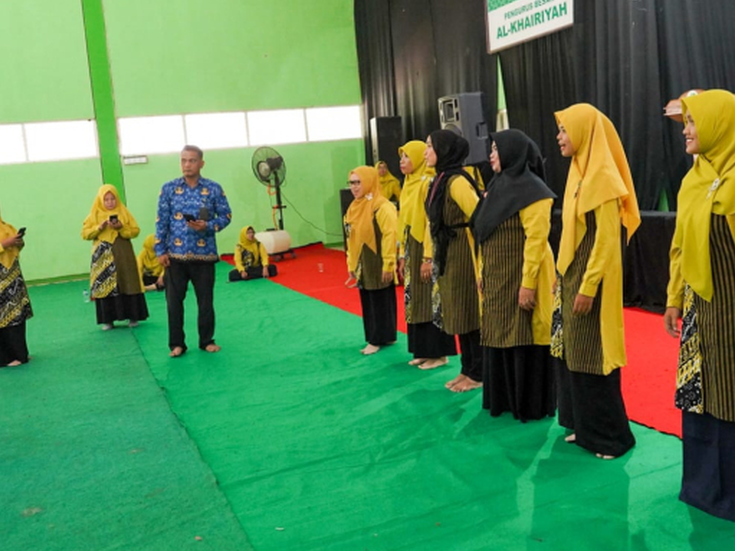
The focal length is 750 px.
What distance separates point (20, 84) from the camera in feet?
30.5

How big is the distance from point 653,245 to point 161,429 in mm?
3551

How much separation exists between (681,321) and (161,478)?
2.08 meters

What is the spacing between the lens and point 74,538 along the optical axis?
2653mm

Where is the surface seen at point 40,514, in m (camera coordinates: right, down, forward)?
(-1.20, 0.88, 2.87)

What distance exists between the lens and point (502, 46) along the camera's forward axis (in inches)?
285

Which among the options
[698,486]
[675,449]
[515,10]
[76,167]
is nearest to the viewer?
[698,486]

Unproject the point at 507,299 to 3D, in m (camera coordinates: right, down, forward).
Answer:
(0.60, 0.10, 3.23)

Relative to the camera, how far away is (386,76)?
1008 cm

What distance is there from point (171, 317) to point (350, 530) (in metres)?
2.89

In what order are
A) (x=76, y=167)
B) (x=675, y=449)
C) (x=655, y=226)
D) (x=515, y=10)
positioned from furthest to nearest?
(x=76, y=167)
(x=515, y=10)
(x=655, y=226)
(x=675, y=449)

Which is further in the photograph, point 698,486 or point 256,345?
point 256,345

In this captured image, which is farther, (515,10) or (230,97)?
(230,97)

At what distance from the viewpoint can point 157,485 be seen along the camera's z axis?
9.94ft

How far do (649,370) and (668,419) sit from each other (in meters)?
0.74

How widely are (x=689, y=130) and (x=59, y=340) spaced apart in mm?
5234

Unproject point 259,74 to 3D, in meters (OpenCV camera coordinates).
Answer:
(-1.48, -2.77, 10.39)

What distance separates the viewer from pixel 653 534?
2.27 m

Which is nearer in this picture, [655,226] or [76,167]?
[655,226]

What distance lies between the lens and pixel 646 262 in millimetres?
5345

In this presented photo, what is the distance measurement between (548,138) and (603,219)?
173 inches

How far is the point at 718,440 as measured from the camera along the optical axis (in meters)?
2.31

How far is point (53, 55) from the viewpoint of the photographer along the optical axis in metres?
9.41
